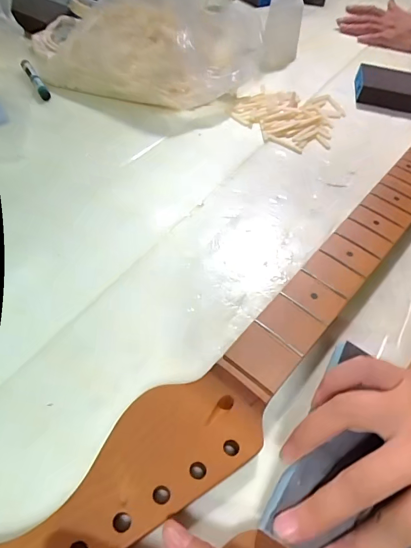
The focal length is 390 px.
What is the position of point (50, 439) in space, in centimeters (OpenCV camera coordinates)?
(-9.8, 10.5, 25.0)

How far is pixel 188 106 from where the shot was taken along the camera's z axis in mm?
499

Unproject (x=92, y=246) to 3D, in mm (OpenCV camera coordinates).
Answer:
(-103, -25, 358)

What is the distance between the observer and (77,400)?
0.871 feet

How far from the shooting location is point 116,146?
448 millimetres

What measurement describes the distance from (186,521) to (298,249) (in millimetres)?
240

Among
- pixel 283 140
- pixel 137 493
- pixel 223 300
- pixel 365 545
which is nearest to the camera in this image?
pixel 365 545

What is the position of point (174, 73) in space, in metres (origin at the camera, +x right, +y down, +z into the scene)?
(-0.041, -0.265, 0.521)

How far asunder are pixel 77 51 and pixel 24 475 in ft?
1.51

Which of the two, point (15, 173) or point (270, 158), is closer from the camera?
point (15, 173)

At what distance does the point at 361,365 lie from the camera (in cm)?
22.5

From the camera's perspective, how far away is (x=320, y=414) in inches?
8.20

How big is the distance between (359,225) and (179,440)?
0.25 m

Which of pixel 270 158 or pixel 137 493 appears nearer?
pixel 137 493

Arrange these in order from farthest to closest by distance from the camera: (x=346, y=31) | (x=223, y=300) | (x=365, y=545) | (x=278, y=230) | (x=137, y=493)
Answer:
(x=346, y=31), (x=278, y=230), (x=223, y=300), (x=137, y=493), (x=365, y=545)

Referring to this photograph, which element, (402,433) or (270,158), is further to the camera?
(270,158)

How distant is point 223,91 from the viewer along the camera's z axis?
49.2 cm

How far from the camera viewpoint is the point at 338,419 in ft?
0.67

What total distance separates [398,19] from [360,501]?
0.76m

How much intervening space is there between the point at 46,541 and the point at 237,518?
10.6 cm

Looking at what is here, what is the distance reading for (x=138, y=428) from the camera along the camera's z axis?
25.0 centimetres

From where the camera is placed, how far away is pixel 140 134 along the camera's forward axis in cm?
46.0

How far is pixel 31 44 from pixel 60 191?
30.6 centimetres
